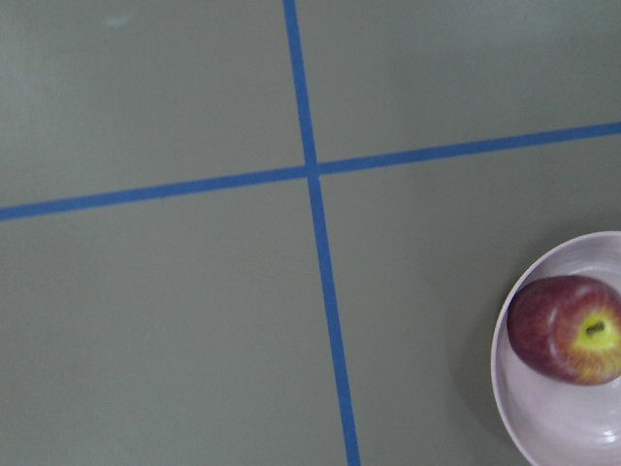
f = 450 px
* **point (434, 77) camera depth:** 0.376 m
* **point (415, 291) distance from point (197, 369):** 0.184 m
* **camera range to point (389, 412):** 0.357 m
* **point (415, 291) depth estimate:** 0.363 m
* **dist point (336, 103) to point (389, 412):** 0.252 m
